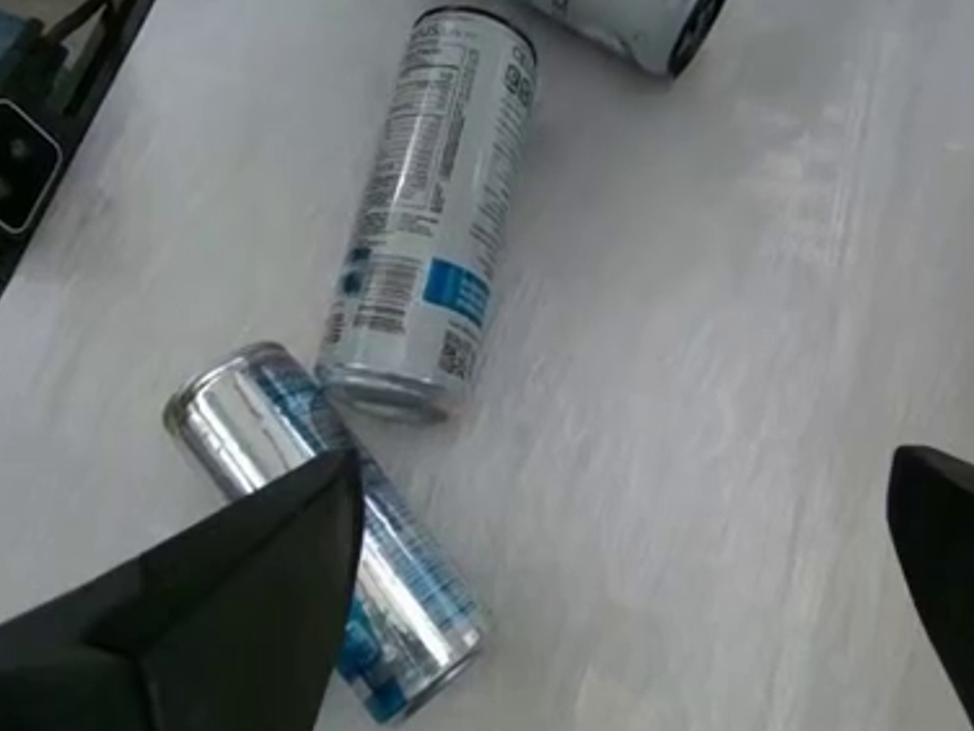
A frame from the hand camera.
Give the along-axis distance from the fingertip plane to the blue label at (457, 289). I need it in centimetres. Around 19.3cm
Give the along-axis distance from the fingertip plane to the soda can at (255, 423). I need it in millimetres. Around 163mm
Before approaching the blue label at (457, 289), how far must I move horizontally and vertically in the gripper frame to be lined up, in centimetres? Left by 4.4cm, then down by 2.6cm
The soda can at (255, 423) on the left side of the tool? Yes
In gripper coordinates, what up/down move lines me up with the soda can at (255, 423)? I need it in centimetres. Down by 6.5cm
